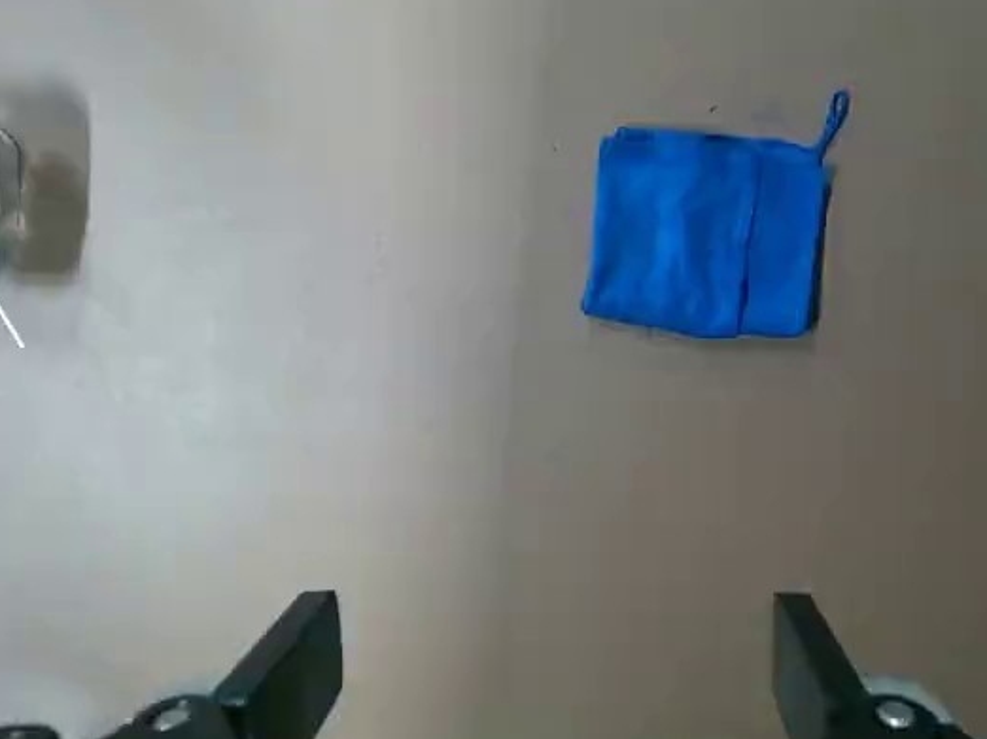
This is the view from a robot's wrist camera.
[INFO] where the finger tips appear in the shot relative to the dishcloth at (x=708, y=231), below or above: below
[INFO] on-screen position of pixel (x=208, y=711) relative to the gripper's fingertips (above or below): below
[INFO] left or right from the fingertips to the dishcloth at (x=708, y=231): right
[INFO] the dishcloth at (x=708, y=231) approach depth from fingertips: 41.3 centimeters
